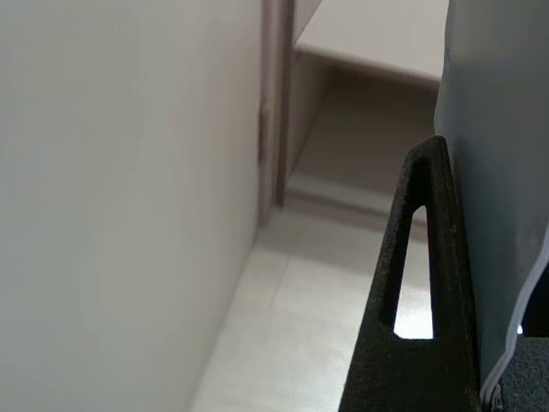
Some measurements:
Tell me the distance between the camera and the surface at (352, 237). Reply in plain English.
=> Roughly 1271 millimetres.
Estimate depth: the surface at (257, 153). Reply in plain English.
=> The depth is 1131 millimetres.
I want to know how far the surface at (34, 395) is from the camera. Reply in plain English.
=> Depth: 522 millimetres.
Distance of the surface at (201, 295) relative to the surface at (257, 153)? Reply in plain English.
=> Approximately 301 millimetres.
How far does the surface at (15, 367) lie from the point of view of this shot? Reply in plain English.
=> Around 487 millimetres.
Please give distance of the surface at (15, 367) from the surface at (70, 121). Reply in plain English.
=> My estimate is 186 millimetres.
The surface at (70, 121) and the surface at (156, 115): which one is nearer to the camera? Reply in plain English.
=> I'd say the surface at (70, 121).
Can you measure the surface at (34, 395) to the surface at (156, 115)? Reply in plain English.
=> My estimate is 275 millimetres.
